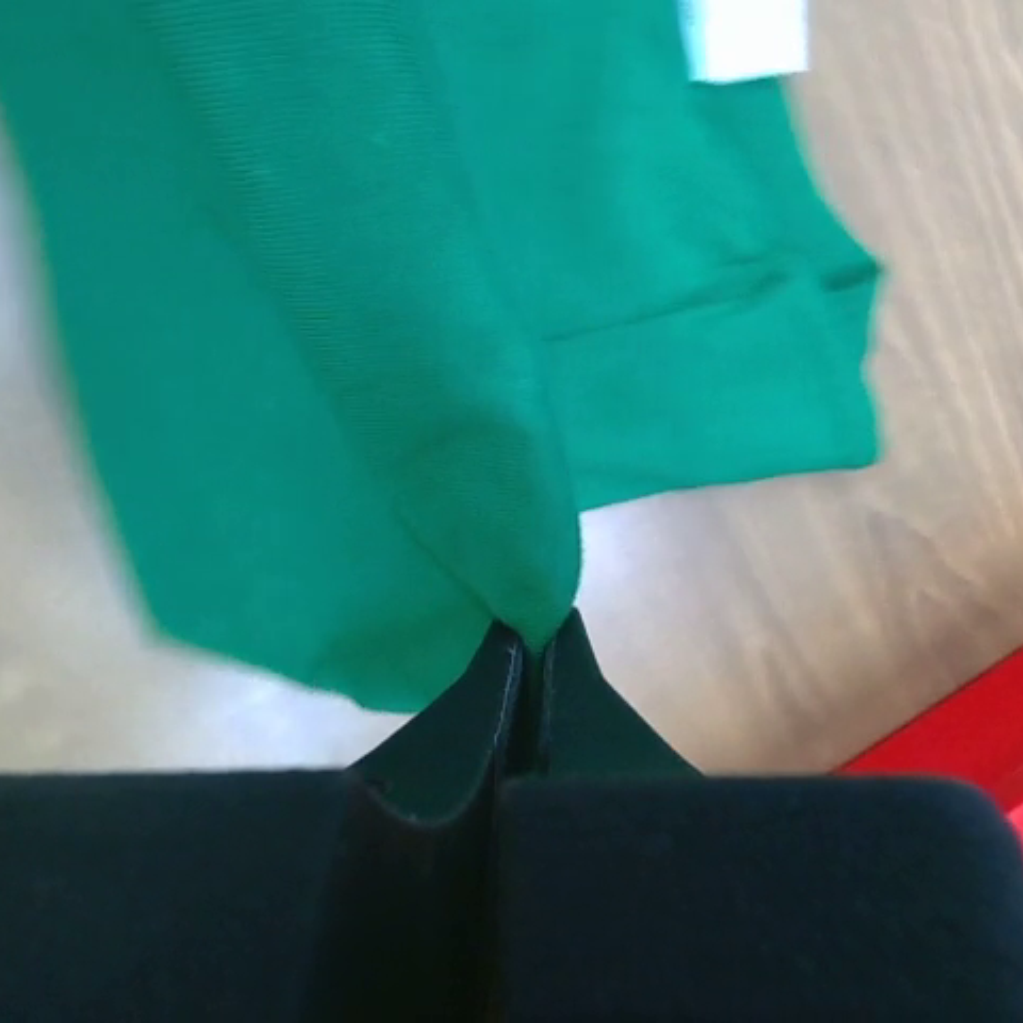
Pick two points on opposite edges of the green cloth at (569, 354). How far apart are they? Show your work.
Actual span: about 24.4 cm
Endpoints: (65, 354), (864, 354)
Span in the image = 864 - 65 = 799 px
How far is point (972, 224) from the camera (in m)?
0.28
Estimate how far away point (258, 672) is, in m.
0.26
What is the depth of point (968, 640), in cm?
32.5
